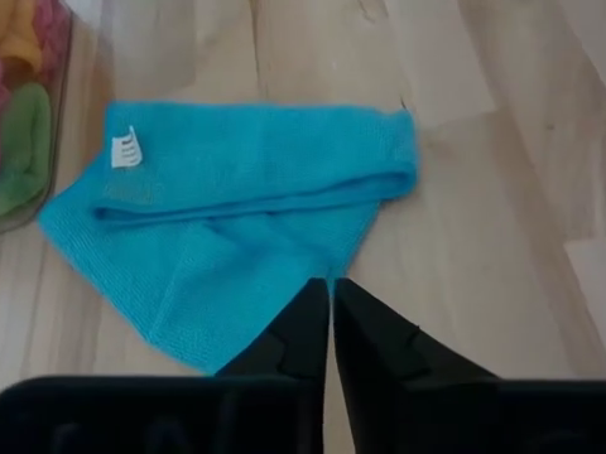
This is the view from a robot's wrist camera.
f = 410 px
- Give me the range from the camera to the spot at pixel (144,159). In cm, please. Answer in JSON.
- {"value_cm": 25.7}
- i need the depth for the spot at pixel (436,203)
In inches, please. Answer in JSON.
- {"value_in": 8.4}
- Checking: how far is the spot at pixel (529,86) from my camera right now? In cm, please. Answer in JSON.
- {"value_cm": 22.4}
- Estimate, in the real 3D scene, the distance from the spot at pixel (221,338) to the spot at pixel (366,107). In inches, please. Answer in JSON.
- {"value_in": 6.2}
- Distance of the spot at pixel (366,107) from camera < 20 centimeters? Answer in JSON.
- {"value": false}
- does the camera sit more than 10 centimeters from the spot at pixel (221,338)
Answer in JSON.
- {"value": true}
